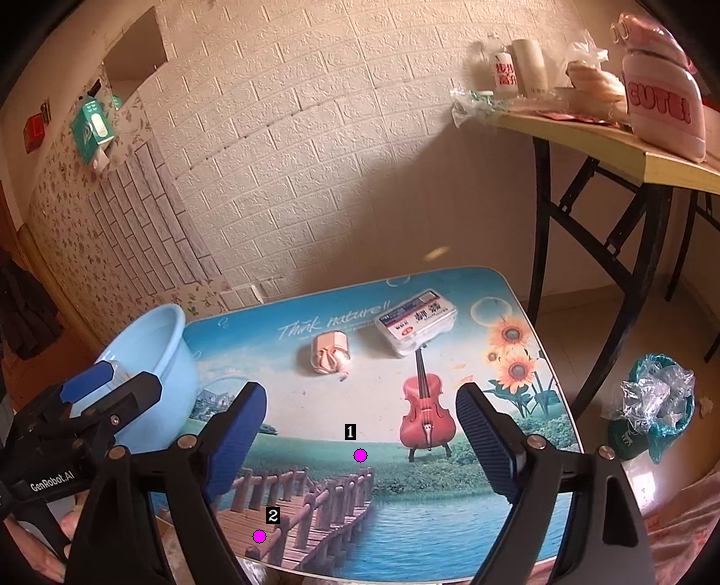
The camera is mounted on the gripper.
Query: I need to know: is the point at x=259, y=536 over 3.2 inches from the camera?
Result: Yep.
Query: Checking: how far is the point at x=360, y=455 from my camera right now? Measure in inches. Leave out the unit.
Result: 8
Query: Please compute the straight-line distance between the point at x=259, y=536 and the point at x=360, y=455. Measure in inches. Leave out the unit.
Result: 5
